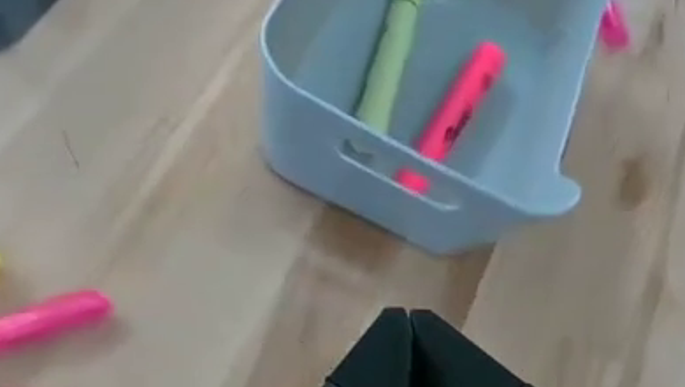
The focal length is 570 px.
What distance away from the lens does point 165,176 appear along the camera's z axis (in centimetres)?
26.7

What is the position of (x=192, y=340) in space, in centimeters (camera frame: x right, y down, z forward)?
(-6.3, 6.2, 23.9)

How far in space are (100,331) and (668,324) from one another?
0.285 meters

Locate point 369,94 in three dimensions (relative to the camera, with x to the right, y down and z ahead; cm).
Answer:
(1.4, -4.9, 29.2)

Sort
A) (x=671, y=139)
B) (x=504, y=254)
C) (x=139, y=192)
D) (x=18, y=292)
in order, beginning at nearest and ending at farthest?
(x=18, y=292), (x=139, y=192), (x=504, y=254), (x=671, y=139)

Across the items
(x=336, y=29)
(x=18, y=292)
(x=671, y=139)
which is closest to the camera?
(x=18, y=292)

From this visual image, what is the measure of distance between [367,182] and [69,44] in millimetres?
161

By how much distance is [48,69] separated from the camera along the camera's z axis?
27.5 centimetres

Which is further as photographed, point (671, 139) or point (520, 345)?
point (671, 139)

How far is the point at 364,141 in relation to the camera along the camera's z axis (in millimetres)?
215

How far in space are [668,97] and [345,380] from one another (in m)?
0.375

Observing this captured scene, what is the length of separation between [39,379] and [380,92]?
7.79 inches

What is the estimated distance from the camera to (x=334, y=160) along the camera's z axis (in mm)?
241

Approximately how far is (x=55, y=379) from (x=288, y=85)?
146mm

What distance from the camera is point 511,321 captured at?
277 millimetres

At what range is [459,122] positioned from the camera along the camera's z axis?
296 mm

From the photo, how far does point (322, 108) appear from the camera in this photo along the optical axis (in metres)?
0.209

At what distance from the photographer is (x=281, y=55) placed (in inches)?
11.34

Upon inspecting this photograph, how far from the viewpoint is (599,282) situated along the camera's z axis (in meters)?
0.298

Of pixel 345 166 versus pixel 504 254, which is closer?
pixel 345 166

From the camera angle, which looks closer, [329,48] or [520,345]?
[520,345]

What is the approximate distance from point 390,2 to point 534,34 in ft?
0.299

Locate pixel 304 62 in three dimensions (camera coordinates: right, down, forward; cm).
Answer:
(-1.9, -6.8, 30.6)
